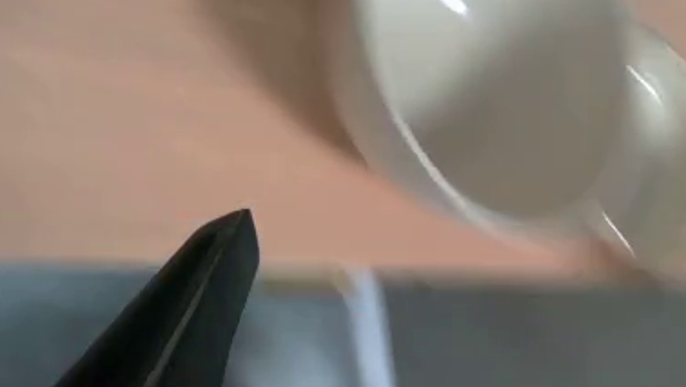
1. Tell me if the surface at (480, 351) is nearer to the camera than 1000 mm. Return a boolean.
True
2. depth of the surface at (258, 4)
Report lengths in millimeters. Tell me briefly.
Approximately 229 mm.
3. Q: distance between the surface at (137, 148) and the surface at (204, 162), in millimeters? Answer in a sentence.
The distance is about 21 mm.
4. Estimate the camera's range to the surface at (213, 91). Report lengths in millimeters. Tell me briefly.
Approximately 214 mm.
5. Which of these is closer to the viewer: the surface at (84, 237) or the surface at (612, 220)? Tell me briefly.
The surface at (84, 237).
6. Could you estimate how far the surface at (137, 148) is from the camera, in millimeters? Answer in a sentence.
That's 198 mm.
